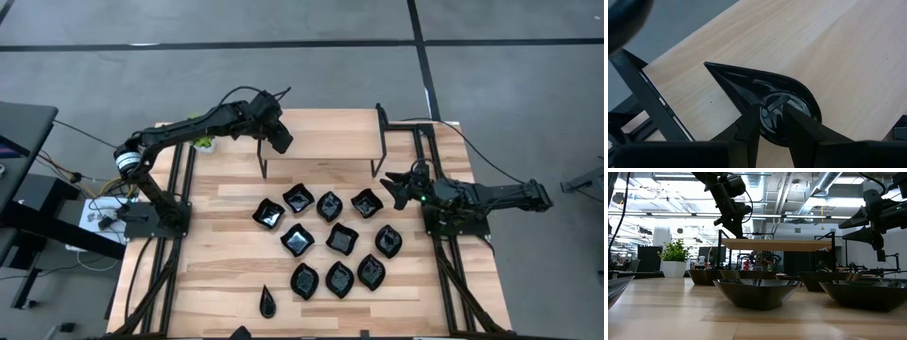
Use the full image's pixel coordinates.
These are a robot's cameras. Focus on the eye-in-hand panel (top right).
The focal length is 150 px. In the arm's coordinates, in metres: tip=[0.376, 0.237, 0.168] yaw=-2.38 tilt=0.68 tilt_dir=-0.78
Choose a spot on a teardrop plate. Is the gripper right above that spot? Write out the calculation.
Teardrop plate: at (766, 100)
Where the gripper would land: (772, 112)
Gap right in the picture ≈ -0.004 m
Gap up in the picture ≈ 0.008 m
Picture right, in the arm's axes = (cos(yaw), sin(yaw)) = (cos(-2.38), sin(-2.38)) = (-0.724, -0.690)
Picture up, in the arm's axes = (-sin(yaw), cos(yaw)) = (0.690, -0.724)
Move = gap right × picture right + gap up × picture up = -0.004 × (-0.724, -0.690) + 0.008 × (0.690, -0.724) = (0.008, -0.003) m
Goal = tip + move = (0.376, 0.237) + (0.008, -0.003) = (0.384, 0.234) m
Length of the move = √(0.008² + (-0.003)²) = 0.009 m
Lined up (within 0.02 m)? 0.009 < 0.02, so yes
